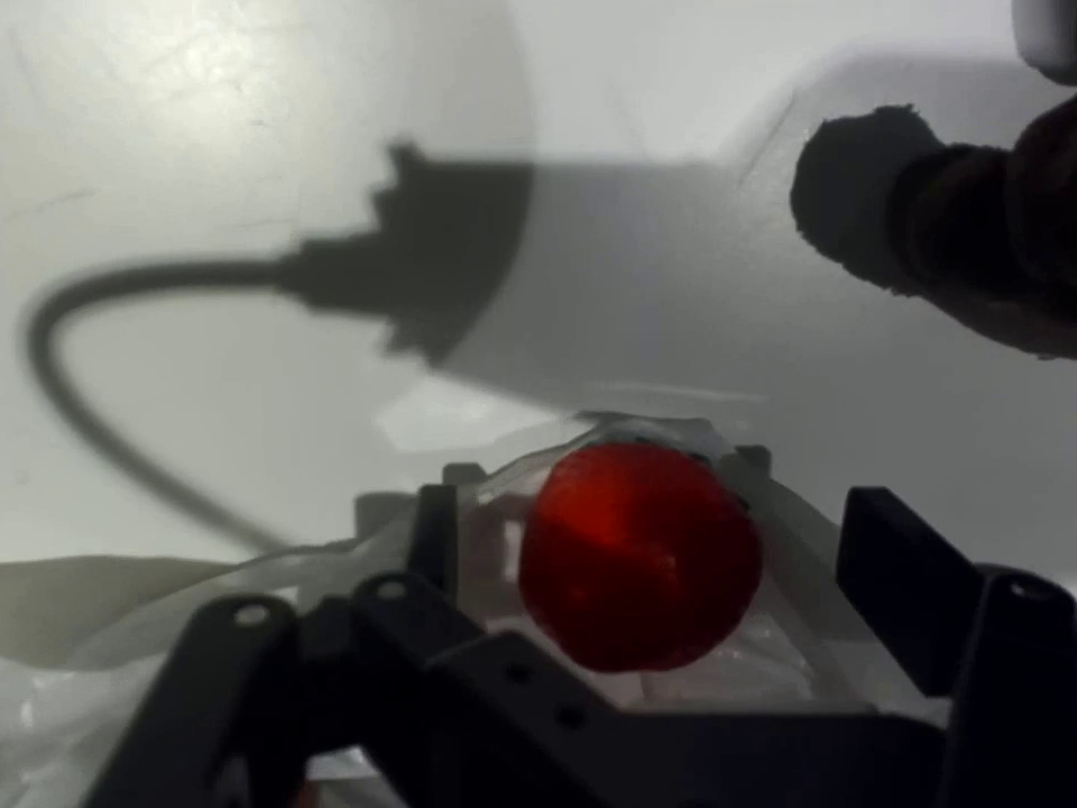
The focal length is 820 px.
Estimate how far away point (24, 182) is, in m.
0.16
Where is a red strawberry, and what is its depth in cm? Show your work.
Position in the image: (638, 570)
Opposite edges: (521, 558), (761, 558)
Size in pixels = 761 - 521 = 240 px
Real size ~ 4.7 cm
Distance from the camera = focal length * real size / size in pixels = 820 * 4.7 / 240 = 16.1 cm
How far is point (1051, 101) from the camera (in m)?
0.17
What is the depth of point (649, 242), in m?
0.17
